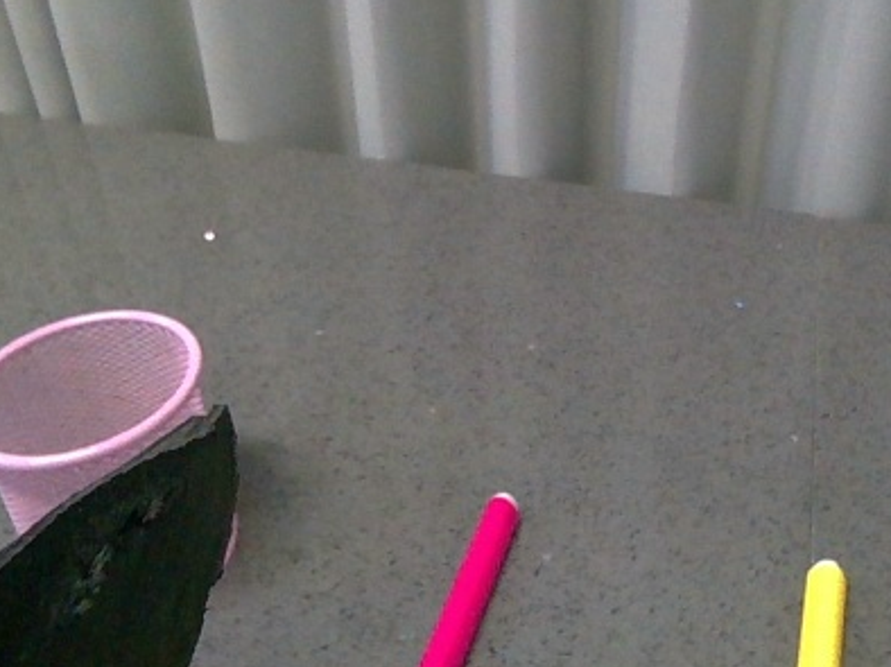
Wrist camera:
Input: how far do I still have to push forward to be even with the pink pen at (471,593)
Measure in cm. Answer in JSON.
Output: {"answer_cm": 16.9}
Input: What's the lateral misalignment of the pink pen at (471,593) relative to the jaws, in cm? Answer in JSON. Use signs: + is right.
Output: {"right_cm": -3.2}
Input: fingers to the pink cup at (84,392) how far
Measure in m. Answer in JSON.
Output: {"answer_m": 0.350}
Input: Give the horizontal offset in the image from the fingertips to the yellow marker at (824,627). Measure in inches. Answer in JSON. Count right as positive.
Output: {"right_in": 4.2}
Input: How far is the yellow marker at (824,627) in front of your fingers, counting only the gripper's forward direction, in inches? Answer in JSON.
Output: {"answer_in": 6.1}
